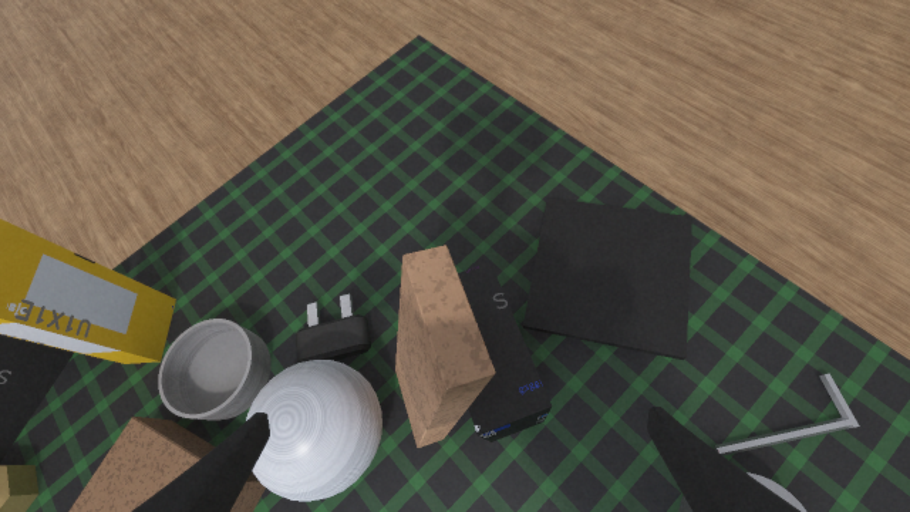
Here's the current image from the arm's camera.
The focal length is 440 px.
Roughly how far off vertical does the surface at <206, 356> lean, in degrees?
88
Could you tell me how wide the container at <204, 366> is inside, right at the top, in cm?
5.3
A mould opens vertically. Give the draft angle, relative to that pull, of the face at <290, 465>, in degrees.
56
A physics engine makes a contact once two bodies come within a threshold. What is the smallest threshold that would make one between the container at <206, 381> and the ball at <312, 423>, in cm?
2.4
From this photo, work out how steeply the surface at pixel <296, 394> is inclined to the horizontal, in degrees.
22
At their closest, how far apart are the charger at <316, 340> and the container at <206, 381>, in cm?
2.1
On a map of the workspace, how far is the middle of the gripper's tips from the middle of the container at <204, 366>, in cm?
16.8
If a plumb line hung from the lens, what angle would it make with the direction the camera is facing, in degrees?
26
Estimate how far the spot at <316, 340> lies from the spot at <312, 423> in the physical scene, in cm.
7.6
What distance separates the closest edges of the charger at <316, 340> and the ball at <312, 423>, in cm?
1.2
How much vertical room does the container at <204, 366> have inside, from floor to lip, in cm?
2.0
